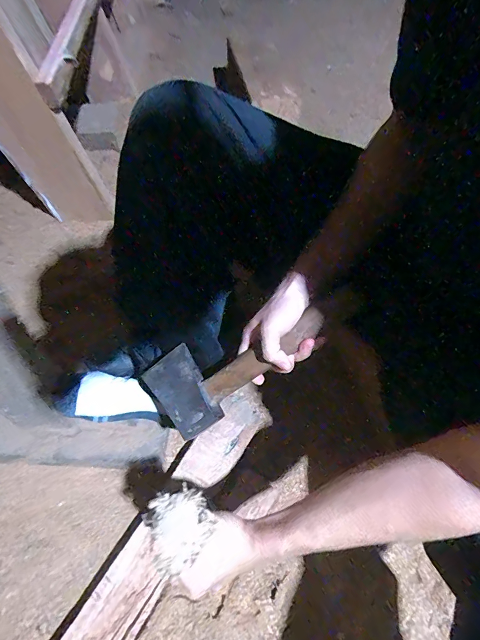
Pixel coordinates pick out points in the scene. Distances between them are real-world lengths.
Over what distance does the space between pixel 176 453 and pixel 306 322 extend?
0.341m

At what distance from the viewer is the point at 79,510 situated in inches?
21.80

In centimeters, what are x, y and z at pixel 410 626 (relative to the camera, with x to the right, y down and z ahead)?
(23.1, 41.5, 47.6)

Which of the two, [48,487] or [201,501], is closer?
[201,501]

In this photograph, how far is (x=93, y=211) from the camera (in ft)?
1.442

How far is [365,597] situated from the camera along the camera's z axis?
504mm

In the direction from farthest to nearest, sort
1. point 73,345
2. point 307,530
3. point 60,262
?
1. point 73,345
2. point 60,262
3. point 307,530

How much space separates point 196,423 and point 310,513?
16.7 centimetres

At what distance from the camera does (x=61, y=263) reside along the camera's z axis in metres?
0.465

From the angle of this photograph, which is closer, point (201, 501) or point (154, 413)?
point (201, 501)

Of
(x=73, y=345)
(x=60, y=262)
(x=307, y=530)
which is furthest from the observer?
(x=73, y=345)

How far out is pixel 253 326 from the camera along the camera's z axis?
1.400 ft

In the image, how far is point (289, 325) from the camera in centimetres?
40.8

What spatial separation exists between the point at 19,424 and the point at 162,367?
27.7 cm

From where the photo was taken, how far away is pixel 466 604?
33.1 centimetres

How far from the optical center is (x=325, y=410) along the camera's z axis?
2.052ft

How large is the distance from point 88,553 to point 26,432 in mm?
205

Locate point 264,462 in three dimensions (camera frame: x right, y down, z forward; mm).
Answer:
(41, 235, 590)

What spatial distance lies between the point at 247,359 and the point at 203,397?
72 millimetres

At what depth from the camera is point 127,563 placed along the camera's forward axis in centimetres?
48.5

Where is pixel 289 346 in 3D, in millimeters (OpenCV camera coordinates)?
(57, 32, 420)

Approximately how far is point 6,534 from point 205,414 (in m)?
0.371

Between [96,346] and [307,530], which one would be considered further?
[96,346]
